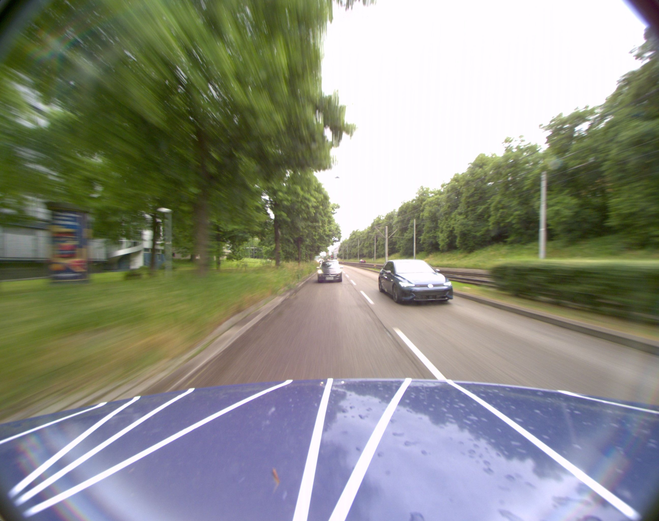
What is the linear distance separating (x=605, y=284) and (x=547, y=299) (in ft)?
6.00

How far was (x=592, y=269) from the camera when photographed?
209 inches

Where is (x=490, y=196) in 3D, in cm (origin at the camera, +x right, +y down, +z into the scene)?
(2863, -1203, 4153)

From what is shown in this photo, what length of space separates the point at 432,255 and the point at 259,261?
38731 millimetres

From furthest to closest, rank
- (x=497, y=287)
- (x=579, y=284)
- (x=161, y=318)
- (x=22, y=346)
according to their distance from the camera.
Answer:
(x=497, y=287) → (x=579, y=284) → (x=161, y=318) → (x=22, y=346)

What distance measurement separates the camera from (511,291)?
25.8 ft

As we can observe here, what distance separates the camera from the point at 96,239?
48.6ft

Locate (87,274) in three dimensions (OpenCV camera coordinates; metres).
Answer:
(-12.08, 0.59, 11.47)

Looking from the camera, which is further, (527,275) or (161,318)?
(527,275)

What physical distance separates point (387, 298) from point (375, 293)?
1.66 meters

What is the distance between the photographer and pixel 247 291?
23.5 feet

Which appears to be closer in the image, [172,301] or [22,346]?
[22,346]

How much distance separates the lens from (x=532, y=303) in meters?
7.14

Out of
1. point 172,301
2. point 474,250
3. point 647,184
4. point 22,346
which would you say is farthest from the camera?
point 474,250

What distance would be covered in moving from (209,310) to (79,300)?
3.06 metres

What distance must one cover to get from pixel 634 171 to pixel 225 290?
32336 millimetres

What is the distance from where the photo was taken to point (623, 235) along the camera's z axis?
2060 cm

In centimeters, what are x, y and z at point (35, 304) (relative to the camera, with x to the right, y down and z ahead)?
(-680, 96, 534)

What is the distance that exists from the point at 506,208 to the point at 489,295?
31499 millimetres

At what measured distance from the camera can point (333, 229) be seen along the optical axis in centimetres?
3354

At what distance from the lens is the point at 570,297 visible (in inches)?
231

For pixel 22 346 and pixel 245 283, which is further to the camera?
pixel 245 283

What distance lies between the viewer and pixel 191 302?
4.77 m
